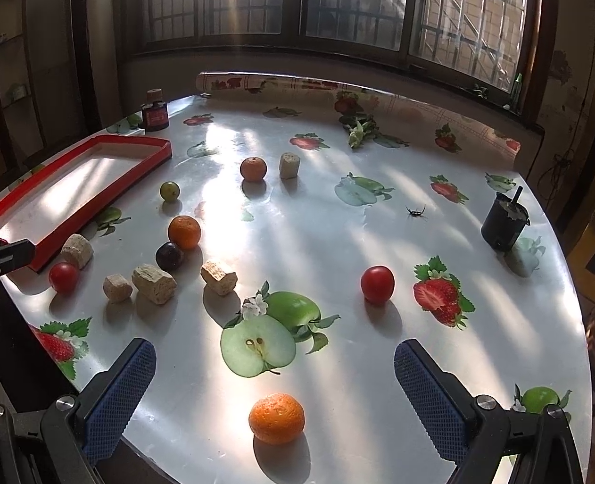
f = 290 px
Input: Estimate the distance between the camera and the orange at <277, 419>.
Output: 147mm
Input: What's the camera depth reading for point <302, 240>?
Output: 312mm
Input: Tell me whether point <156, 451> is closer to the camera than point <290, 368>. (Y/N)
Output: Y
Input: Find the real distance, not the image one, between the orange at <277, 419> and point <453, 101>.
Output: 1434mm
Input: For this image, determine the depth of point <261, 69>.
Output: 1416mm
Input: Please tell me the depth of point <453, 101> as seen from the camera.
Output: 1102mm
